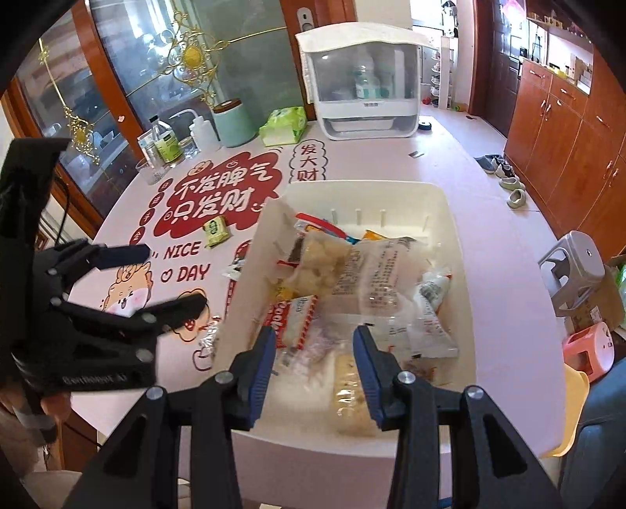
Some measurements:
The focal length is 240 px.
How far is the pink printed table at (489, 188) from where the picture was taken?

0.382 meters.

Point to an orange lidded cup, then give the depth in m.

Not in the image.

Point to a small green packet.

(216, 231)

